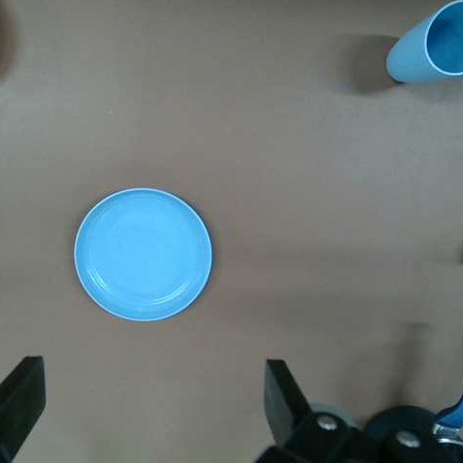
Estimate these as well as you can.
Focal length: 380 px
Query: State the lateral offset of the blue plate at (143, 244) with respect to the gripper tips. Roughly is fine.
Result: left by 2 inches
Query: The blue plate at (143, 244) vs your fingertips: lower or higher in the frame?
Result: higher
